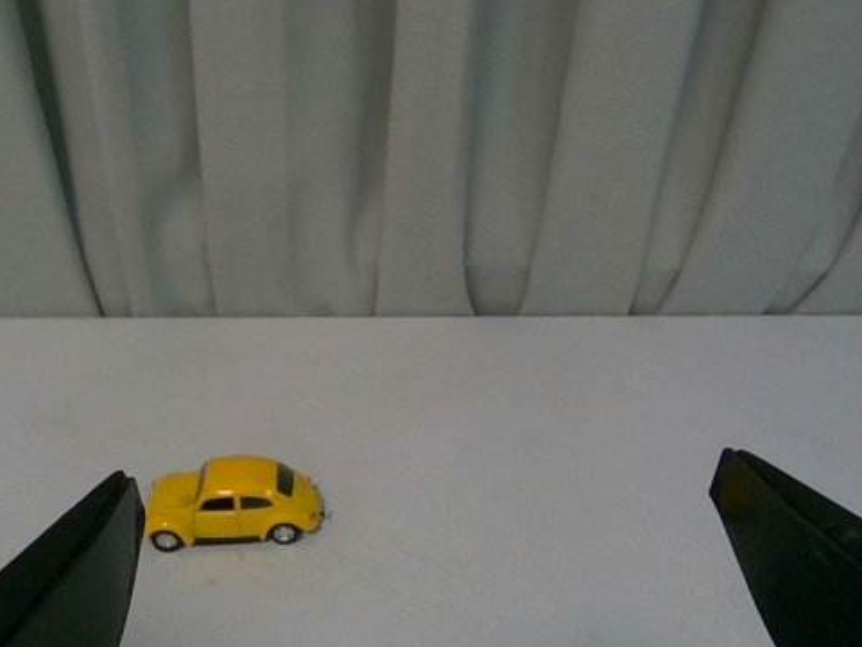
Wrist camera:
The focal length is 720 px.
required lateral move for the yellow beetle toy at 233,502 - Left.
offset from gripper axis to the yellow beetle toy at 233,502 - Left 3 in, down 8 in.
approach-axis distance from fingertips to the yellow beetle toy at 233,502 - 8 in.
